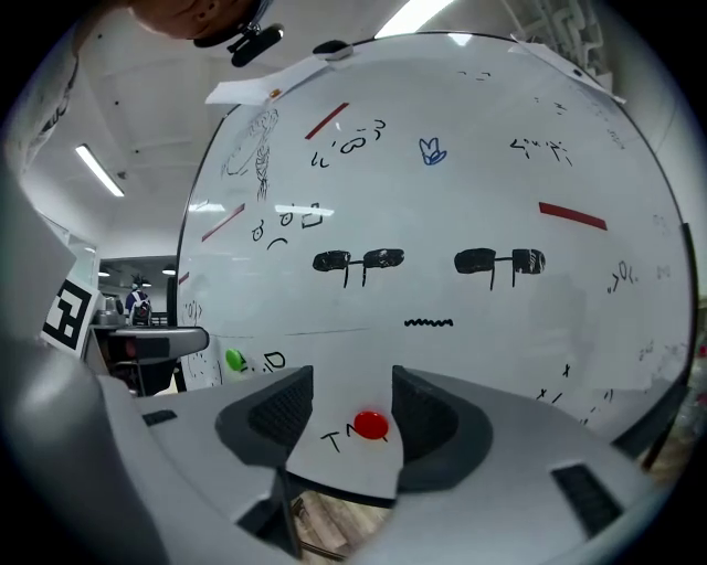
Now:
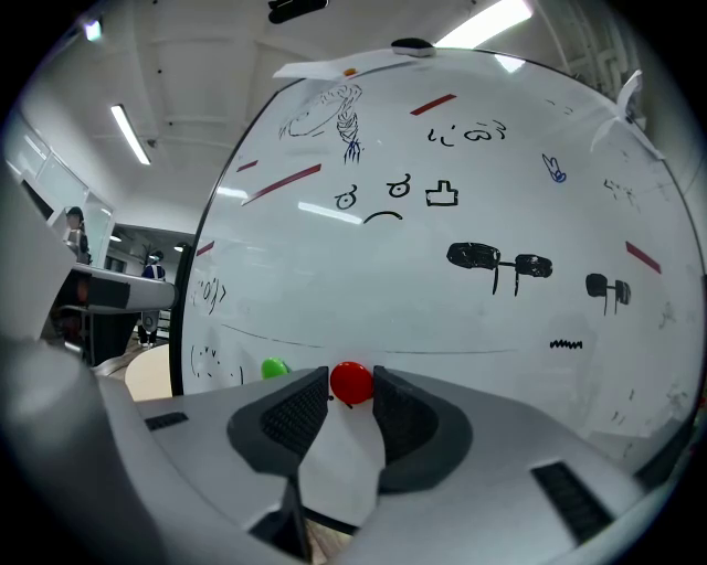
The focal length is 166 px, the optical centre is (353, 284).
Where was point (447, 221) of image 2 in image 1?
[315, 237]
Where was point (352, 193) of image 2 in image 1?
[261, 227]
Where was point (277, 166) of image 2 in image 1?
[220, 205]
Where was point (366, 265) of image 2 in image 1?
[269, 279]
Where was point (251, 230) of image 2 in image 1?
[209, 261]
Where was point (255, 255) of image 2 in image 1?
[214, 280]
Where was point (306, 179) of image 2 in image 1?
[236, 218]
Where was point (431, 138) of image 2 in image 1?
[313, 162]
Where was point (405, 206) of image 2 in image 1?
[289, 232]
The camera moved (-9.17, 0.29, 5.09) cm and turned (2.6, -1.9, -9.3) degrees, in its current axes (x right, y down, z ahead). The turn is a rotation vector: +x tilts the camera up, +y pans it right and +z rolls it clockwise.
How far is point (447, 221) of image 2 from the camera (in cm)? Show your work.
In image 1: (315, 237)
Lens distortion: too large to triangulate
Depth by eye ≈ 10.5 cm
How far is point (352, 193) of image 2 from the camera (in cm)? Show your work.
In image 1: (261, 227)
Lens distortion: too large to triangulate
Depth by eye ≈ 13.6 cm
